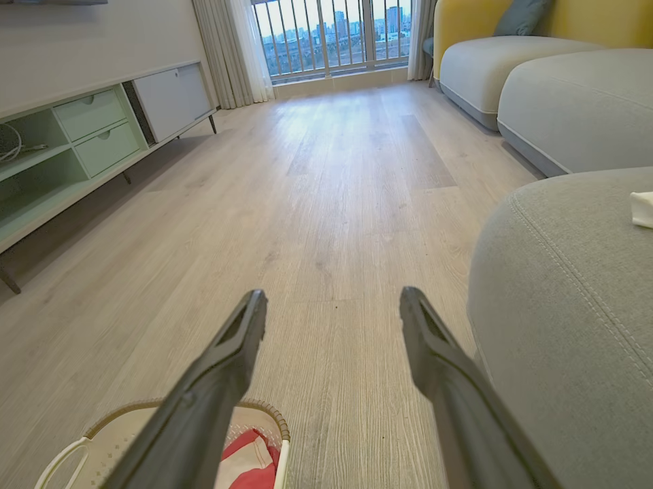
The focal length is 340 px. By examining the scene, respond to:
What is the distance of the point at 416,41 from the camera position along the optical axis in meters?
3.33

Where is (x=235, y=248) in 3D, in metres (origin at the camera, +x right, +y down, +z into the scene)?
(-0.304, 0.016, 1.139)

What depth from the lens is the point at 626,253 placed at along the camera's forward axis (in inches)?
11.68

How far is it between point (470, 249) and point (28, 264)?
1.58 m

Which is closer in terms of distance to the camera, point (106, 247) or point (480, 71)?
point (106, 247)

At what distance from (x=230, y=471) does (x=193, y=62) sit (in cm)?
257.5

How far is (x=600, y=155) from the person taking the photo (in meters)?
0.85

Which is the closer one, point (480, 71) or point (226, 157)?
point (480, 71)

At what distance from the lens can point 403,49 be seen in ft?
11.91

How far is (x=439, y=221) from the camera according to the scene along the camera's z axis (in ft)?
3.60

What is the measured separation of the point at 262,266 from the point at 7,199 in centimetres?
119.5

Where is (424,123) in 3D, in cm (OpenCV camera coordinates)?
(60.5, -74.5, 207.0)

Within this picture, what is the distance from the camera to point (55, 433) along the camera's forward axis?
651 millimetres

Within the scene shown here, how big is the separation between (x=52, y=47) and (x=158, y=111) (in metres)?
0.52

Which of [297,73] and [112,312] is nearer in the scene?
[112,312]

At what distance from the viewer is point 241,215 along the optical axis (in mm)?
1360

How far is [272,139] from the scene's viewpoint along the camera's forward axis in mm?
2291

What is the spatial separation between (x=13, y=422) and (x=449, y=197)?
1.34 metres

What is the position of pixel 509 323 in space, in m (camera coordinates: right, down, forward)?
(0.218, 0.095, 0.399)

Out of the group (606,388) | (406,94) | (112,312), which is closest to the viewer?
(606,388)

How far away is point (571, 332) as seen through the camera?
0.29 metres

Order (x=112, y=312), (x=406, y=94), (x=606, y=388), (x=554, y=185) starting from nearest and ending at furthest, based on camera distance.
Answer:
(x=606, y=388) → (x=554, y=185) → (x=112, y=312) → (x=406, y=94)

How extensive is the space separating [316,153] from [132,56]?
144.2cm
